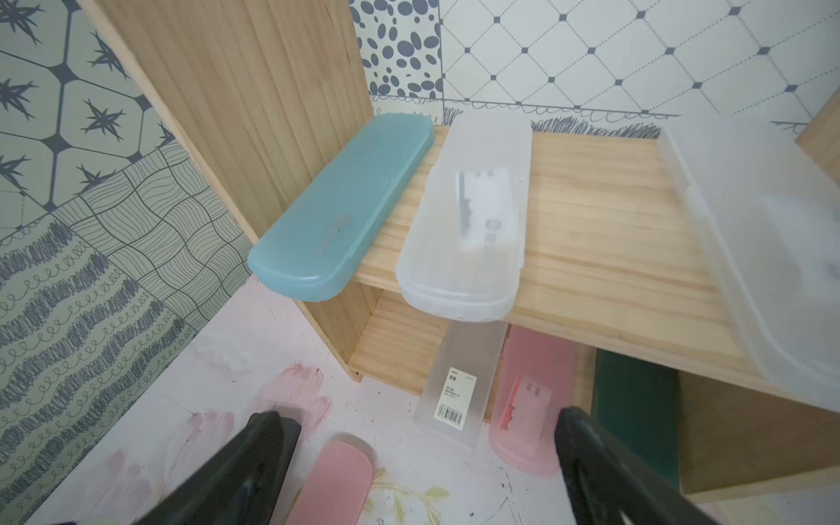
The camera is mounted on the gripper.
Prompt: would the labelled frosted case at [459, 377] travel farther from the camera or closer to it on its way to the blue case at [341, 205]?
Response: Closer.

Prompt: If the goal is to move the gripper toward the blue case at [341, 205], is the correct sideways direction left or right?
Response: Left.

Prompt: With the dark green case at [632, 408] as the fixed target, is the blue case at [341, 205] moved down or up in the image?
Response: Down.

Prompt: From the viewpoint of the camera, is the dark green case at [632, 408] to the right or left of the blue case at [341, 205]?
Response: Right.

